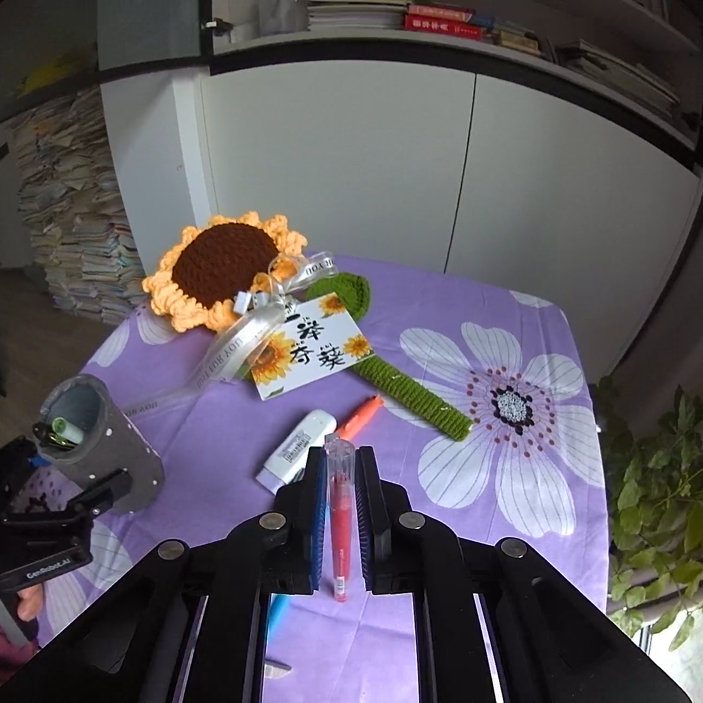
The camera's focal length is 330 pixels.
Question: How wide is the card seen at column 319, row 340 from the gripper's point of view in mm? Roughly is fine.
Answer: approximately 100 mm

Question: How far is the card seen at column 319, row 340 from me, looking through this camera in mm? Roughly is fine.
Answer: approximately 311 mm

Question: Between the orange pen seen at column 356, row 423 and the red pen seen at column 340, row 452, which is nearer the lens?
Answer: the red pen

